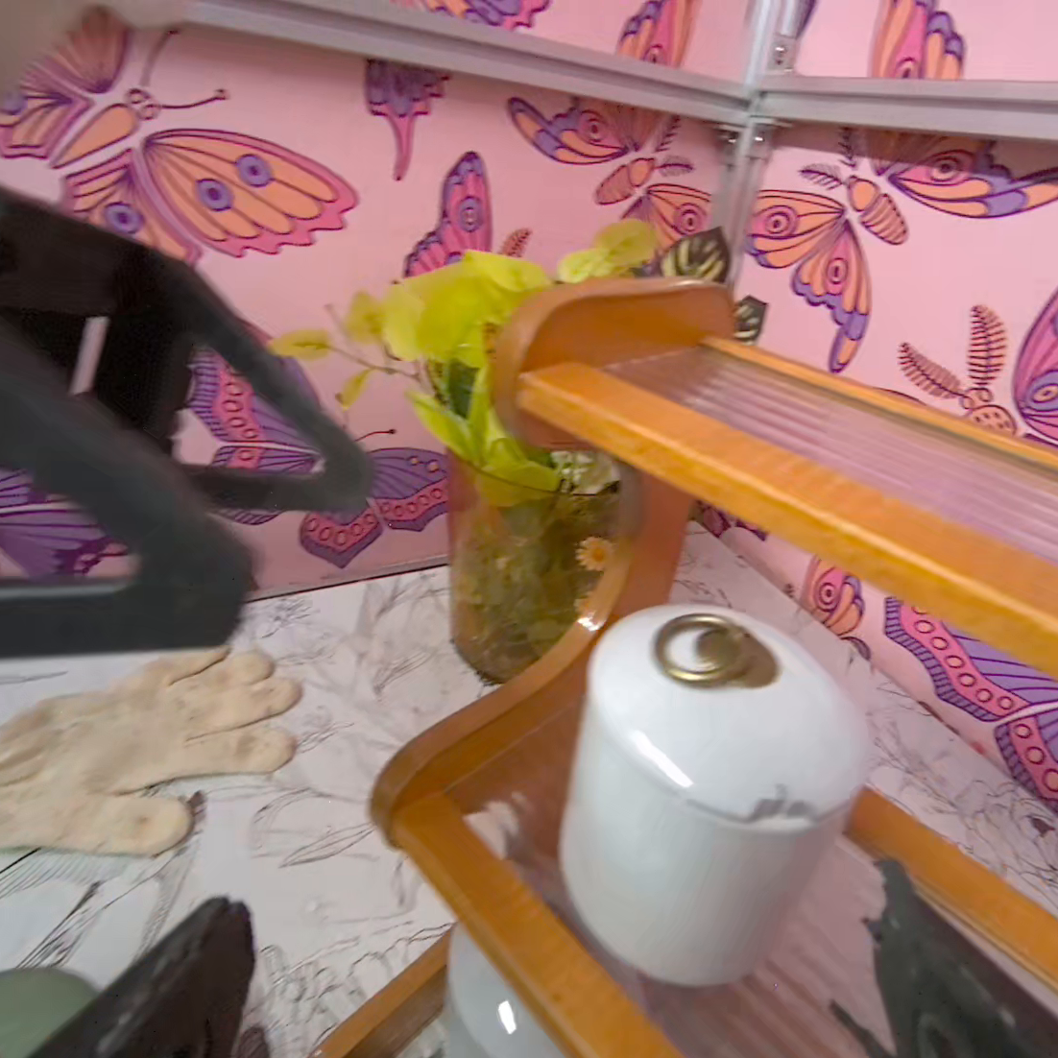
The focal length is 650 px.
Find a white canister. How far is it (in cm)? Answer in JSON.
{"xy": [723, 737], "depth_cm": 15.1}
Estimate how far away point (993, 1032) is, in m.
0.07
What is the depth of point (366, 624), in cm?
53.9
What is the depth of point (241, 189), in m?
0.47
